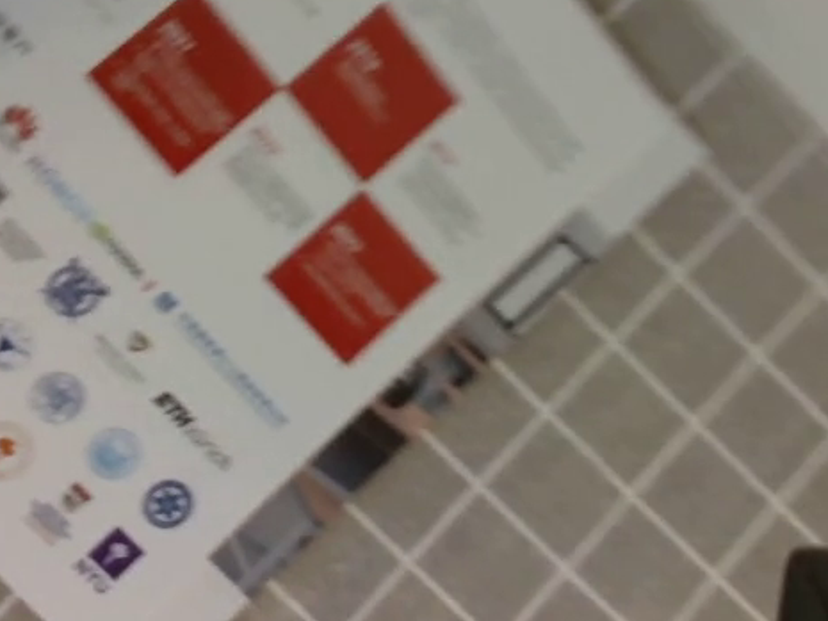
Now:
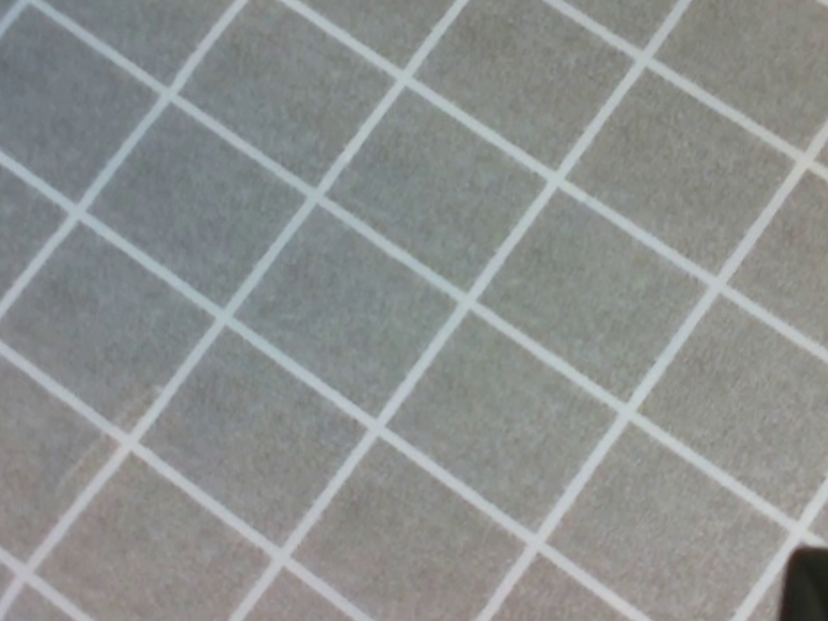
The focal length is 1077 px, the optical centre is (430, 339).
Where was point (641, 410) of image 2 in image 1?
out of view
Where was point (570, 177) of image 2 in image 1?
out of view
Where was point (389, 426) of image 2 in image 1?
out of view
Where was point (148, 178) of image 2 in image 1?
out of view
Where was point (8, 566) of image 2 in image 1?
out of view
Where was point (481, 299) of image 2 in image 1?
out of view
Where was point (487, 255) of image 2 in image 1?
out of view
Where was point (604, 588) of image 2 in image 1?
out of view
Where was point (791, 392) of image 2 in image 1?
out of view
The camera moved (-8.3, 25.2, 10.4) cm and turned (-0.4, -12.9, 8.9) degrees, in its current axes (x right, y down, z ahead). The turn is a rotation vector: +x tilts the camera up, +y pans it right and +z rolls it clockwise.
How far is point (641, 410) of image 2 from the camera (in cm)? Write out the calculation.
In image 1: out of view, so can't triangulate
Estimated depth ≈ 27.2 cm
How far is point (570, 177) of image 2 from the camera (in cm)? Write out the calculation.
In image 1: out of view, so can't triangulate
Estimated depth ≈ 28.3 cm
